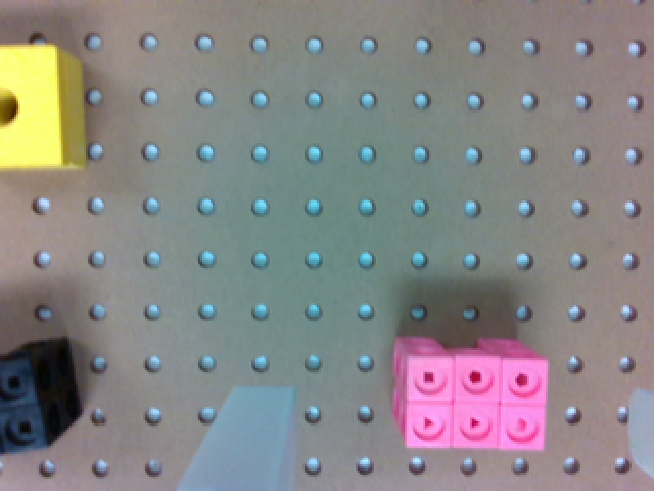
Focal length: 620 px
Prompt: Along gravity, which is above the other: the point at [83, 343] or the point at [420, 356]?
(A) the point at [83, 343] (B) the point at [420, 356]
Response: (B)

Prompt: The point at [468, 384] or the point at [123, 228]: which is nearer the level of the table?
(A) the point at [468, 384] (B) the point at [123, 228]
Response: (B)

